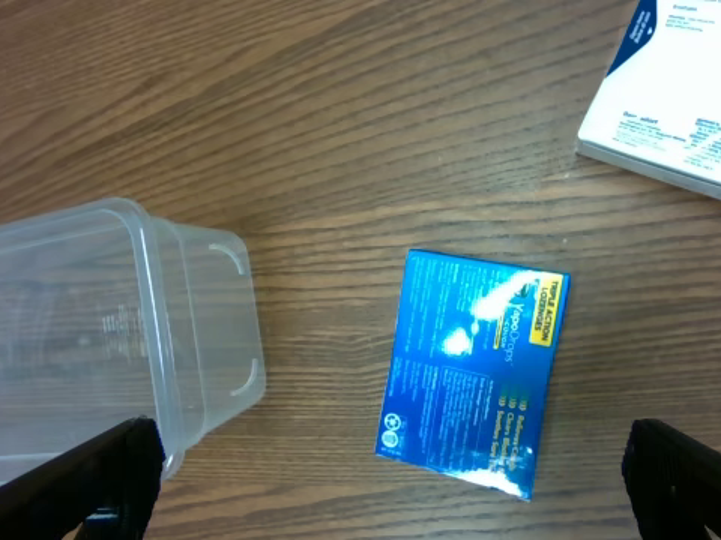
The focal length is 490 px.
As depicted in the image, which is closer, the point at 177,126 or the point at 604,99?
the point at 604,99

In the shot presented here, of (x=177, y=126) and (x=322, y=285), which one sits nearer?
(x=322, y=285)

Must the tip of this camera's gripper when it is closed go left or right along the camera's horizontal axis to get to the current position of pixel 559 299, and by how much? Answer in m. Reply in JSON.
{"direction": "right", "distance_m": 0.089}

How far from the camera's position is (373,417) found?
290mm

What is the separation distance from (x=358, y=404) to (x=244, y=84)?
21.6 centimetres

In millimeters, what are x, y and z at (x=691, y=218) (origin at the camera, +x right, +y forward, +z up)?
(162, 229, 25)

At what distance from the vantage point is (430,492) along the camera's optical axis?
0.912 feet

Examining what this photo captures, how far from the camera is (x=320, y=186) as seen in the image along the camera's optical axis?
0.300 metres

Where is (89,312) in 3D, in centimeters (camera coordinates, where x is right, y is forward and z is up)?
(-19.3, 35.6, -3.1)

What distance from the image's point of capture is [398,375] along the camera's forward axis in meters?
0.255

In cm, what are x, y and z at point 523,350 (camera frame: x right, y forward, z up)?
(7.8, 22.9, -3.9)

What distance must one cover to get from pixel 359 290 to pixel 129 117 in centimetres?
21.2

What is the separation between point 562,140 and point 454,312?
10.8cm

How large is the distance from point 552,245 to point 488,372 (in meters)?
0.076

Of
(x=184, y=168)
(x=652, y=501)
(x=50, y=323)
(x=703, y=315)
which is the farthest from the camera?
(x=50, y=323)

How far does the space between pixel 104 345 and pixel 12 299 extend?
0.088 m

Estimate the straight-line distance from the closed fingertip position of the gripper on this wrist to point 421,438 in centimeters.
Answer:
16.7

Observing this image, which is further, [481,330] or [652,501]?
[481,330]

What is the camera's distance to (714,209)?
0.225 metres

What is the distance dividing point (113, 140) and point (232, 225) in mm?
119

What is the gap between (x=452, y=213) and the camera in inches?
10.68

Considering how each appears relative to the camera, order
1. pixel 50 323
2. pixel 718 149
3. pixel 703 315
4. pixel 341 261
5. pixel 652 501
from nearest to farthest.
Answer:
pixel 652 501, pixel 718 149, pixel 703 315, pixel 341 261, pixel 50 323

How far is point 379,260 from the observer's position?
0.287m

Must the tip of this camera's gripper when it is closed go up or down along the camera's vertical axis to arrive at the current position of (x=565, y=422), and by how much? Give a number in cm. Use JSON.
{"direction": "down", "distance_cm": 4.6}

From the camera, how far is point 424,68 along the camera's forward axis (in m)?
0.276

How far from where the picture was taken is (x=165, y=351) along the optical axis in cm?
22.1

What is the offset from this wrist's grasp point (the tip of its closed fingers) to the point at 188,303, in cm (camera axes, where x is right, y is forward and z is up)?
(-9.1, 15.4, 1.7)
